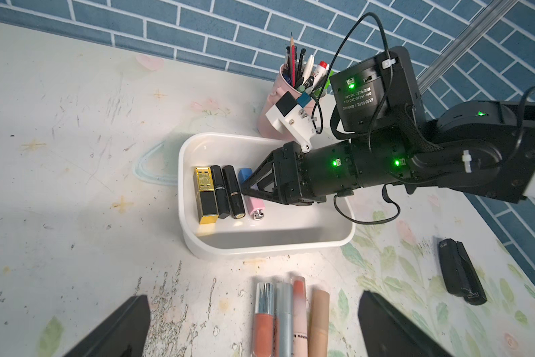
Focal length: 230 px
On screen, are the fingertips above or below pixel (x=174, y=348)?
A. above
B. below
A
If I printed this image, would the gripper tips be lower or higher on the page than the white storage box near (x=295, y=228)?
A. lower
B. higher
A
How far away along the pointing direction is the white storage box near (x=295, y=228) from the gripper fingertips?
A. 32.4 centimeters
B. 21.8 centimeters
B
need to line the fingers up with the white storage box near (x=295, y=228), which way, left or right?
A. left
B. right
B
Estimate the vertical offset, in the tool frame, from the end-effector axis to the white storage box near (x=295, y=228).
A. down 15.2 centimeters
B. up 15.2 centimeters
A
